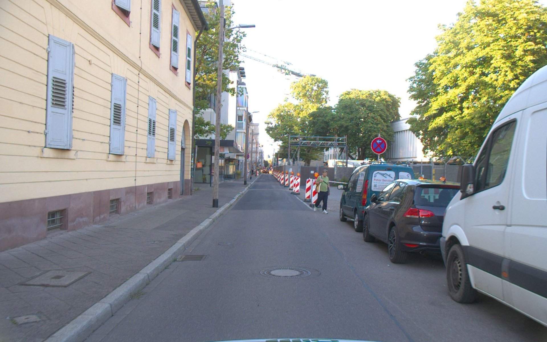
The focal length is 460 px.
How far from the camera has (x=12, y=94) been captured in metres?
7.45

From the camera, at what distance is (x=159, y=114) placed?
685 inches

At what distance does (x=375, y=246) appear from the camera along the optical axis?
9735mm

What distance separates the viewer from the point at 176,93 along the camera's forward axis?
20.3 meters

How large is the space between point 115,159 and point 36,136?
4232 mm

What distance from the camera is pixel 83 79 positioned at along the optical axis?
10.2 meters

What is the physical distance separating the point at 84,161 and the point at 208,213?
18.4 feet

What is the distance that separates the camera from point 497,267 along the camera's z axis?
4.84 meters

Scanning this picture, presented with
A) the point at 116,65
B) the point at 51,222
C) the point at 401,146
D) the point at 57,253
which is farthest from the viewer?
the point at 401,146

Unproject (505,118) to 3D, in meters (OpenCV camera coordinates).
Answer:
(2.46, -0.52, 4.95)

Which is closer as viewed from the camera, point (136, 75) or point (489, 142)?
point (489, 142)

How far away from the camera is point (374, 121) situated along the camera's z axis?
69534 millimetres

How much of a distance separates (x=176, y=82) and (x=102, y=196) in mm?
9811

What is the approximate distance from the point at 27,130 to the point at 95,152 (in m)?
3.13

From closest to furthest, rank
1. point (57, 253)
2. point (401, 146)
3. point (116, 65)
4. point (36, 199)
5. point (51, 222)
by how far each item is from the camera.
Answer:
point (57, 253) < point (36, 199) < point (51, 222) < point (116, 65) < point (401, 146)

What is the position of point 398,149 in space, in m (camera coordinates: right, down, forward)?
(19.00, -2.85, 72.57)

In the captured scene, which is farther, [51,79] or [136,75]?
[136,75]

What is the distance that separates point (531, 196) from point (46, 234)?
8366 millimetres

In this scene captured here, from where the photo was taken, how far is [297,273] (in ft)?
22.8

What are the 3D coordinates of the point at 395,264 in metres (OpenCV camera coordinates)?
(1.99, 1.55, 7.80)

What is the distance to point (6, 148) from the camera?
23.9ft

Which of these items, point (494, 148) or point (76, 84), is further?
point (76, 84)

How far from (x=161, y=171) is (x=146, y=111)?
10.3 ft
